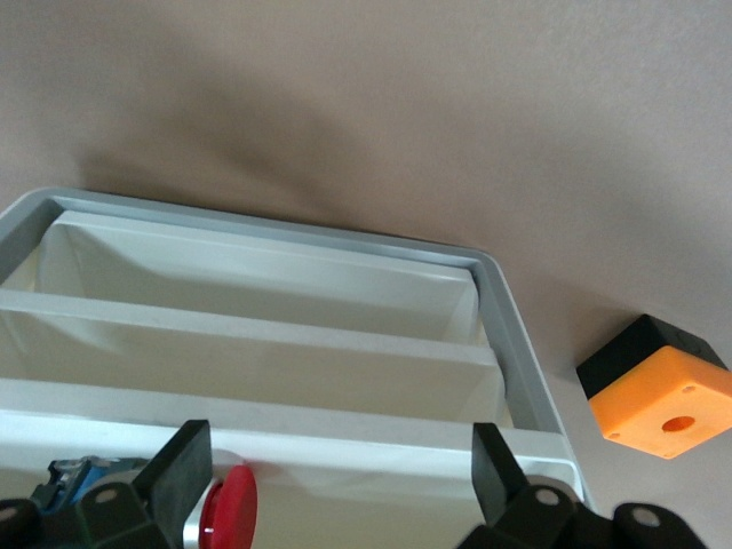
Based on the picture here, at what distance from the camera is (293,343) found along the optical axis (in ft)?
0.711

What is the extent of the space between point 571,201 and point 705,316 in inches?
6.37

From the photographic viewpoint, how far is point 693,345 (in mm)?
329

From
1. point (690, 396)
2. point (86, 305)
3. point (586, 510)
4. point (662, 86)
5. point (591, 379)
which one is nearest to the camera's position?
point (586, 510)

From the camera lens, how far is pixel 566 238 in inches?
11.35

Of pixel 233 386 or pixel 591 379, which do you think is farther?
pixel 591 379

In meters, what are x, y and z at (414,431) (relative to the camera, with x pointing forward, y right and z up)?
(0.173, 0.018, -0.060)

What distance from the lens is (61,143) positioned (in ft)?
0.820

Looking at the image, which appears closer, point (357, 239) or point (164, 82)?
point (164, 82)

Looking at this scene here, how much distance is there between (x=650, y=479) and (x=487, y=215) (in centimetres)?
42.7

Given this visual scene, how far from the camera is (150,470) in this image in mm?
119

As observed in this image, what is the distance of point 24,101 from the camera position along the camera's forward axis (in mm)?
235

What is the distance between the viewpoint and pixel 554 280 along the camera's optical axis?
1.023 ft

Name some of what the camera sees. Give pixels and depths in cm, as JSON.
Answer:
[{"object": "red button", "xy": [231, 512], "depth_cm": 15.5}]

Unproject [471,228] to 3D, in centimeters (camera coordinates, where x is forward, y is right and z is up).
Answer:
(28.4, 6.5, 3.3)

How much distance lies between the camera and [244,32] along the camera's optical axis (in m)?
0.213

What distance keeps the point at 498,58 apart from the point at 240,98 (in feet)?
0.438

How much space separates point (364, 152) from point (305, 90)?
0.046 metres
